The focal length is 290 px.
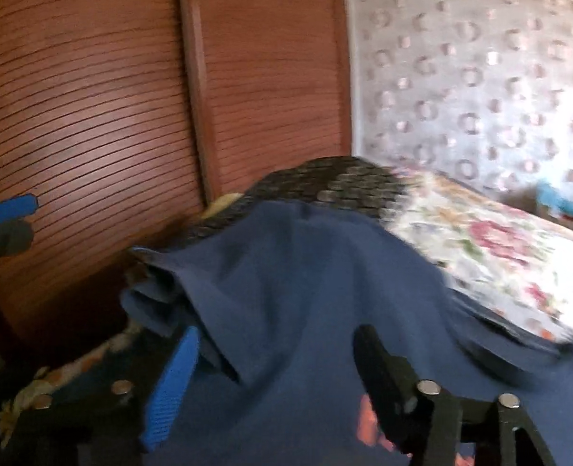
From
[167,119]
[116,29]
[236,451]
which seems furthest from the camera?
[167,119]

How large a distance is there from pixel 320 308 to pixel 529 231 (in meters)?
1.078

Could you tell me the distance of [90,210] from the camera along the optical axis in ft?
1.968

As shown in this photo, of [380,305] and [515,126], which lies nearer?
[380,305]

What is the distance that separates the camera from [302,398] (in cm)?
19.3

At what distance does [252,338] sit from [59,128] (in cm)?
63.3

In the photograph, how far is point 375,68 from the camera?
178.1 cm

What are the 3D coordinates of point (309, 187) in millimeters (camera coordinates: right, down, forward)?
(28, -56, 358)

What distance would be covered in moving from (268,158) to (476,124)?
1.420 metres

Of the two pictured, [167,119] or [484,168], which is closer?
[167,119]

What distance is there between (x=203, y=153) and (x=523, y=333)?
0.774m

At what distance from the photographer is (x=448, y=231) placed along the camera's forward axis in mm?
839

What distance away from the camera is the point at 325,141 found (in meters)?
1.113

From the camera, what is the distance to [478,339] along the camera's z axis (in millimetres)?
231

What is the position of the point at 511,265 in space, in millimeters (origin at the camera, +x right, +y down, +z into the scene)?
(654, 79, 672)

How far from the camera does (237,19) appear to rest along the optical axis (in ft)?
2.184

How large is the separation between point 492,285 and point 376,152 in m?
1.660

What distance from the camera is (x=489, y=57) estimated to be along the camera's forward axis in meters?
1.207

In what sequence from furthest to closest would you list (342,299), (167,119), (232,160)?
1. (232,160)
2. (167,119)
3. (342,299)

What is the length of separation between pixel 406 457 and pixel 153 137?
782 mm

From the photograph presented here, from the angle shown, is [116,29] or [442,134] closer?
[116,29]

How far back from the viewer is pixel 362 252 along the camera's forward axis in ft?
0.910

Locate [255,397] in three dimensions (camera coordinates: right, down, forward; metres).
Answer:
(-0.022, 0.118, 0.190)
